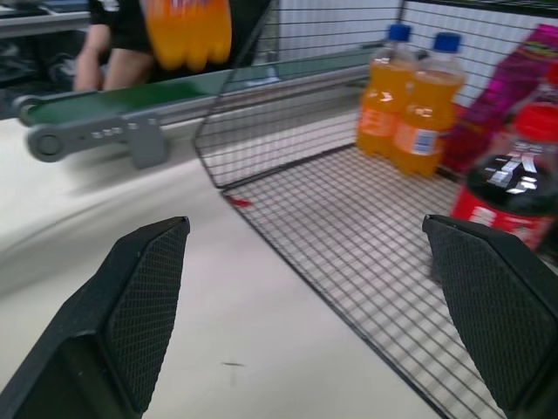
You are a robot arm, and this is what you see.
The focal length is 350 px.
Does the orange bottle at (x=429, y=115) fit in 10 cm of space side to side?
A. No B. Yes
Answer: B. Yes
Along whichever side is longest, how long is the orange bottle at (x=429, y=115)?
A. 23.5 cm B. 15.2 cm
Answer: B. 15.2 cm
